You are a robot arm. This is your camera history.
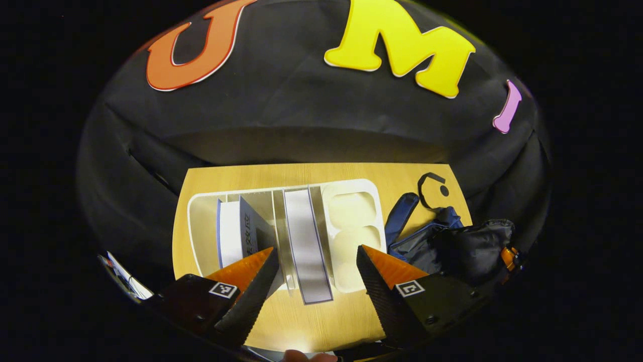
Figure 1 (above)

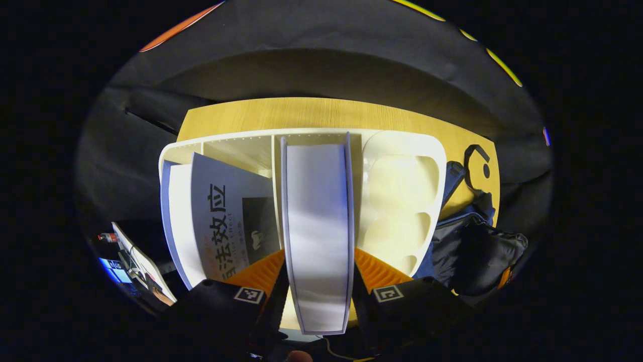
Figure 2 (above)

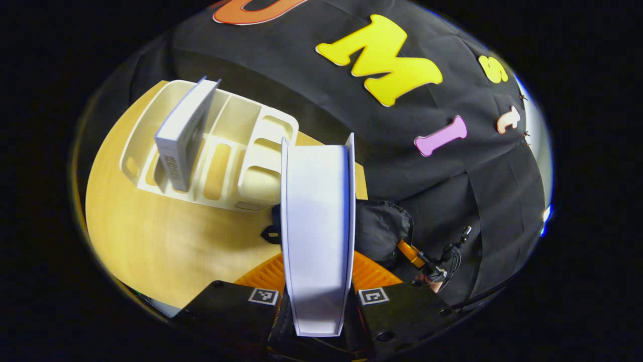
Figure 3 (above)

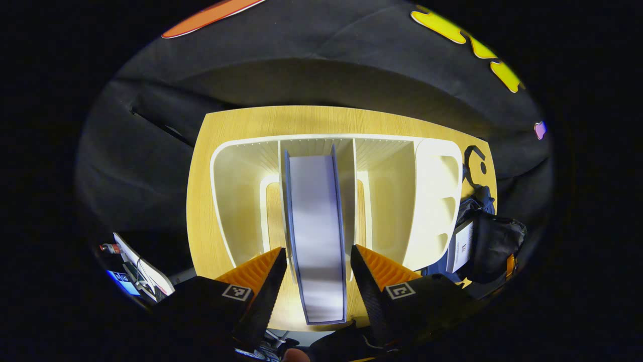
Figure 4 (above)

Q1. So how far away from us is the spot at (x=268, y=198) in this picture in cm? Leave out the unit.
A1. 31

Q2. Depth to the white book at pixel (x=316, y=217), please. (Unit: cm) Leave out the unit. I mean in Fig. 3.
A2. 9

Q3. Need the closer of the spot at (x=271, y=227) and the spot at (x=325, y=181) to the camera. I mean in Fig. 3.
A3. spot at (x=325, y=181)

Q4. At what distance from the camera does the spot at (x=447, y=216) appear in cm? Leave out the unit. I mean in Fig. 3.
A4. 71

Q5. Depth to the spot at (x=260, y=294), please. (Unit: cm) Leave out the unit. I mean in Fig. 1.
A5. 8

